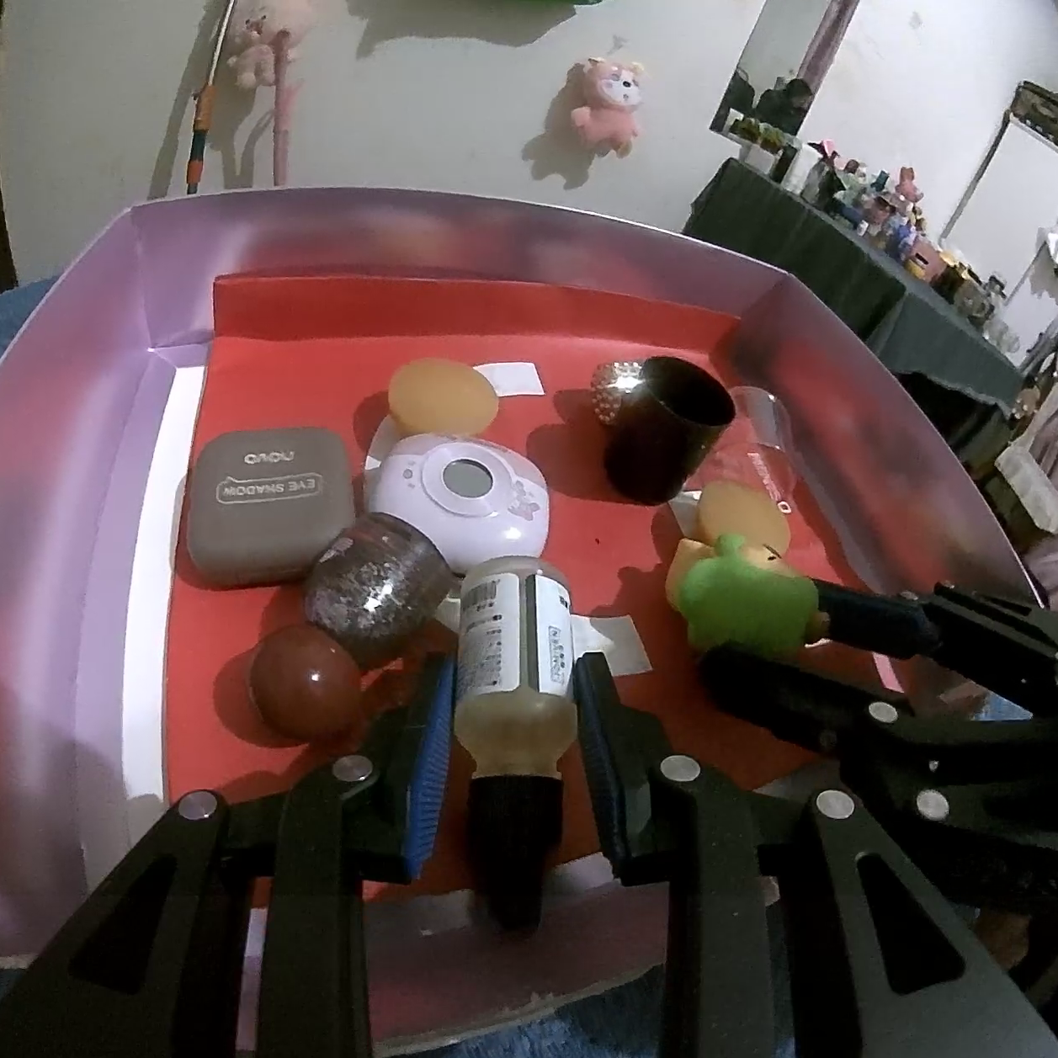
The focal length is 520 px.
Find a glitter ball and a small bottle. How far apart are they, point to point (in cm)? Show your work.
Glitter ball: pixel (379, 586), depth ≈ 11.4 cm
Small bottle: pixel (513, 649), depth ≈ 11.1 cm
Gap in the image plane ≈ 3.3 cm
Depth gap = 11.4 - 11.1 = 0.3 cm
Straight-line distance = √(gap in the image plane² + depth gap²) = √(3.3² + 0.3²) = 3.3 cm
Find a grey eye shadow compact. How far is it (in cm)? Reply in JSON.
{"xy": [269, 506], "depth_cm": 12.9}
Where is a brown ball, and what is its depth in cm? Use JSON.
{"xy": [305, 683], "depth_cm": 10.1}
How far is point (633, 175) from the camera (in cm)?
108.5
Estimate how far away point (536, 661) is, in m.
0.110
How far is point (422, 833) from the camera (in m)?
0.075
